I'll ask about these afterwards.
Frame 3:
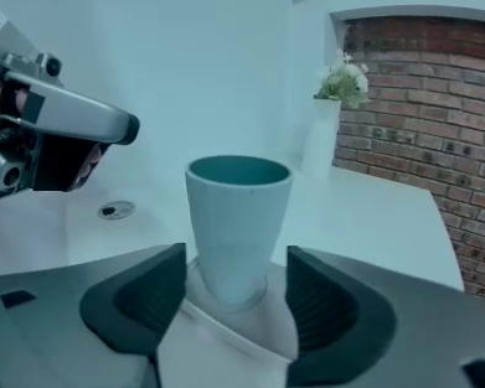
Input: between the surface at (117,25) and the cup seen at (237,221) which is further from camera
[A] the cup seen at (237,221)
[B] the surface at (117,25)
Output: [B] the surface at (117,25)
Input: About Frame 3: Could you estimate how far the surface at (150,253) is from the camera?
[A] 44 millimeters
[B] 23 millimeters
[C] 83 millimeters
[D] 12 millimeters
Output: [C] 83 millimeters
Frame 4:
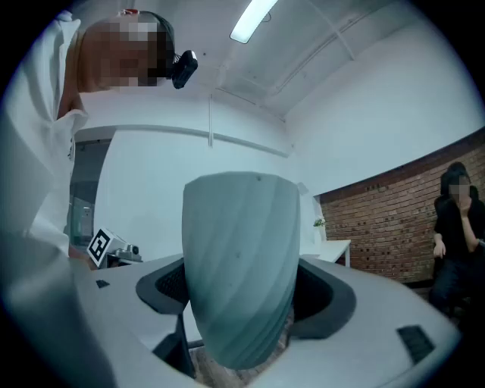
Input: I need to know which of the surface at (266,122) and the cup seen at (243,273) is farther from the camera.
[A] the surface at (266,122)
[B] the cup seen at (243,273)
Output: [A] the surface at (266,122)
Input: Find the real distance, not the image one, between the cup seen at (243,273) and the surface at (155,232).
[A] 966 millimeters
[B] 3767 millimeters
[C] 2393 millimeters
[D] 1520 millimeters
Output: [A] 966 millimeters
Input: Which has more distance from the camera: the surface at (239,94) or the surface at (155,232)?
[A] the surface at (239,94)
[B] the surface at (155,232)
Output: [A] the surface at (239,94)
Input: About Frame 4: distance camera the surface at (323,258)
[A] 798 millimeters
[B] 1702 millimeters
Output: [A] 798 millimeters
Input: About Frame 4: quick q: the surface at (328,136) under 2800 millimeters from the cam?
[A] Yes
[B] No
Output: [A] Yes
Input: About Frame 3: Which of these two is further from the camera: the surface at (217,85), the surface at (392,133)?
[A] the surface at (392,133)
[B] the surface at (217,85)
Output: [A] the surface at (392,133)
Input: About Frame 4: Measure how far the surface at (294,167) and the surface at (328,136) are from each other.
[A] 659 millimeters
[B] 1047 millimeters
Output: [A] 659 millimeters
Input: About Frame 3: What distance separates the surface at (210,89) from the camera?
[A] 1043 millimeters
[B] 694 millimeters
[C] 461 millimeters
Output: [C] 461 millimeters
